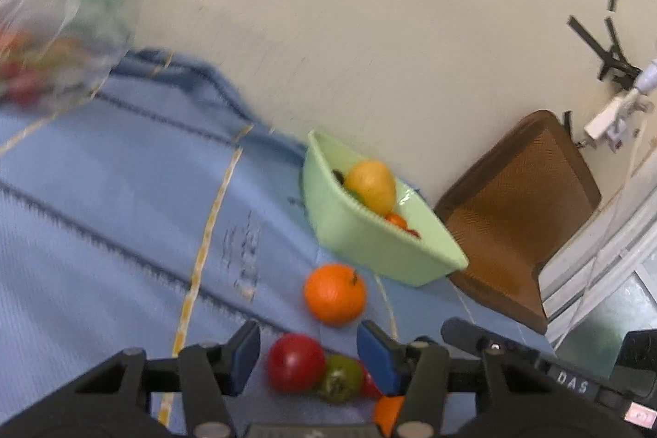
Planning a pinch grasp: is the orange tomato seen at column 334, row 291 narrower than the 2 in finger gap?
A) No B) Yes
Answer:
B
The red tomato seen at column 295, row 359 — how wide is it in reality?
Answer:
1.1 in
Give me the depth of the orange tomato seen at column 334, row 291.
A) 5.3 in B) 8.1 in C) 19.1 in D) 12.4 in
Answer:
B
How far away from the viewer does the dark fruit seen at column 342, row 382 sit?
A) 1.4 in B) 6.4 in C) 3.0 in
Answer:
B
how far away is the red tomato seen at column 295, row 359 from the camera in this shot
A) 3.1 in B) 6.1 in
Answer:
B
